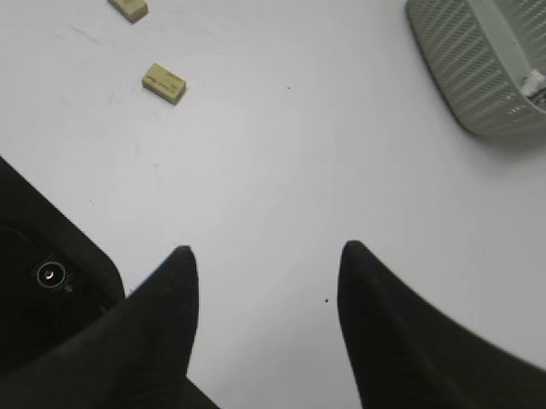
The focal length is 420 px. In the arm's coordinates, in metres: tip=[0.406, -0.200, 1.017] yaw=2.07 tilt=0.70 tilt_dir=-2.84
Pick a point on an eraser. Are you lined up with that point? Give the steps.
Eraser: at (165, 84)
Going straight down, the gripper lands at: (218, 293)
Offset right in the image ≈ -0.051 m
Offset up in the image ≈ 0.176 m
Image right, in the arm's axes = (cos(yaw), sin(yaw)) = (cos(2.07), sin(2.07)) = (-0.479, 0.878)
Image up, in the arm's axes = (-sin(yaw), cos(yaw)) = (-0.878, -0.479)
Move = offset right × image right + offset up × image up = -0.051 × (-0.479, 0.878) + 0.176 × (-0.878, -0.479) = (-0.130, -0.129) m
Goal = tip + move = (0.406, -0.200) + (-0.130, -0.129) = (0.276, -0.329) m
Distance to move = √((-0.130)² + (-0.129)²) = 0.183 m
Lined up (within 0.02 m)? 0.183 ≥ 0.02, so no
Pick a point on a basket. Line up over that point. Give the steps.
Basket: at (478, 68)
Going straight down, the gripper lands at: (218, 293)
Offset right in the image ≈ 0.218 m
Offset up in the image ≈ 0.190 m
Image right, in the arm's axes = (cos(yaw), sin(yaw)) = (cos(2.07), sin(2.07)) = (-0.479, 0.878)
Image up, in the arm's axes = (-sin(yaw), cos(yaw)) = (-0.878, -0.479)
Move = offset right × image right + offset up × image up = 0.218 × (-0.479, 0.878) + 0.190 × (-0.878, -0.479) = (-0.271, 0.100) m
Goal = tip + move = (0.406, -0.200) + (-0.271, 0.100) = (0.135, -0.100) m
Distance to move = √((-0.271)² + 0.100²) = 0.289 m
Lined up already (within 0.02 m)? 0.289 ≥ 0.02, so no
